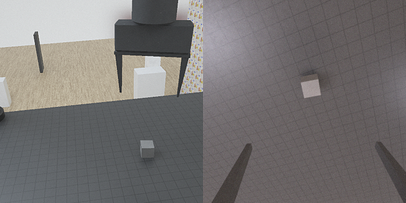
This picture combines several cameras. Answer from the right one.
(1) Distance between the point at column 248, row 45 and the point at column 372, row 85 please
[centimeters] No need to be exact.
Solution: I'd say 21 cm.
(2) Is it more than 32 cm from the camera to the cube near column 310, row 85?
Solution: no
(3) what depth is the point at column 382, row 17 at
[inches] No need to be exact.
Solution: Estimated at 8 in.
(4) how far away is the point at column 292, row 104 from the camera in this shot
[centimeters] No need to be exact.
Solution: That's 28 cm.
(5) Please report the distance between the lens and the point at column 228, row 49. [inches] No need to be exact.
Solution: I'd say 9 in.
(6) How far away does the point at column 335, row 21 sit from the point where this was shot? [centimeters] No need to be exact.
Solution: 22 cm.
